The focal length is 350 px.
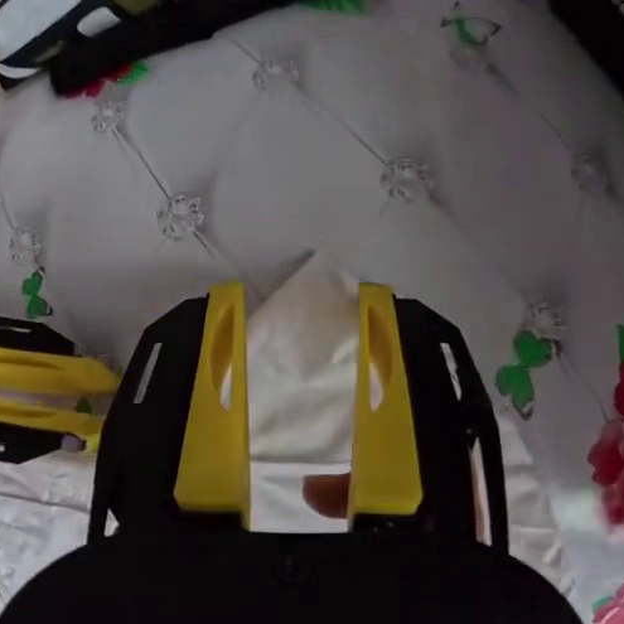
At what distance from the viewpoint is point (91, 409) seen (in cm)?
21.8

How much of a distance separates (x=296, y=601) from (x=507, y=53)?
36.3 cm

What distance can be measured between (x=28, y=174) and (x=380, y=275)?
1.065 ft

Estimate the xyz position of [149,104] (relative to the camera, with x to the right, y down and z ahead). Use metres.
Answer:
(-0.135, -0.176, 0.249)

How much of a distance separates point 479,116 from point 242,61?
0.637 feet

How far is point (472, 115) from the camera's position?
228 millimetres

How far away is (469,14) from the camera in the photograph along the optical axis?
0.236 m

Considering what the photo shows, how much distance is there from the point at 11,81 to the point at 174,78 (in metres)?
0.169

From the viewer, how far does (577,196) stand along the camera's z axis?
217mm

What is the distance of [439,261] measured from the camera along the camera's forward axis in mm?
221

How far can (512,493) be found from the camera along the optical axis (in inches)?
7.98

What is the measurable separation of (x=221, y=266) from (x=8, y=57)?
0.936 feet

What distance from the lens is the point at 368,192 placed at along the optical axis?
0.228 m

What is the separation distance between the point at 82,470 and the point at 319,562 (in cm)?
25.0

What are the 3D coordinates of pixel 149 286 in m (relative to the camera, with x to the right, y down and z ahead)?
(-0.114, -0.017, 0.233)

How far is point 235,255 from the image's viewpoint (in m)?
0.231

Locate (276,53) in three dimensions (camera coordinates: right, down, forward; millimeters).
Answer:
(-25, -211, 244)

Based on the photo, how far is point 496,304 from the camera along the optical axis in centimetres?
21.6
